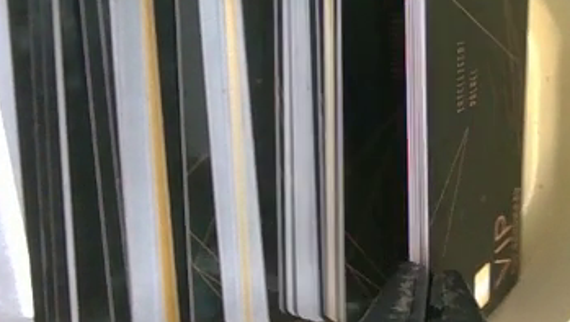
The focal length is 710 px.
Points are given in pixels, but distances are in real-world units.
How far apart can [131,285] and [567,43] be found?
0.117 metres

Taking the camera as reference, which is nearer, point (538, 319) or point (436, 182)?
point (436, 182)

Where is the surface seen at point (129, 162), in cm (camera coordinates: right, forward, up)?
(-3.1, 15.8, -0.1)

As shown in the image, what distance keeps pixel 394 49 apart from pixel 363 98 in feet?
0.039

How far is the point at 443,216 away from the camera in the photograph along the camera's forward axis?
0.440ft

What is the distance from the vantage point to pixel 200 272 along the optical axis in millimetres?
159

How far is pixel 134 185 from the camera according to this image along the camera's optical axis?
0.521 feet

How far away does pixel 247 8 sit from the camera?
14.7cm

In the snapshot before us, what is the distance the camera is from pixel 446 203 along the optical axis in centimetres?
13.4

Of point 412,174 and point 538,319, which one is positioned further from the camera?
point 538,319

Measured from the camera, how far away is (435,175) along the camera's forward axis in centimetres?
13.1

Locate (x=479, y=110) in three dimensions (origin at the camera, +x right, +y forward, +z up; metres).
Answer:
(0.038, 0.136, 0.010)

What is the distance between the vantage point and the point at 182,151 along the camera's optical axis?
15.5 centimetres

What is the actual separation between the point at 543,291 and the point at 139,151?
98 mm

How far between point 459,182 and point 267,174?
4.1cm

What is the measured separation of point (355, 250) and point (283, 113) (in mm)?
32

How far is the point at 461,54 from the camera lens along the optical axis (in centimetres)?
13.0

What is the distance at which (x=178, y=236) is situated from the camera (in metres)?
0.159

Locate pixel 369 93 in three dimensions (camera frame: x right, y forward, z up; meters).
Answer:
(0.017, 0.142, 0.013)
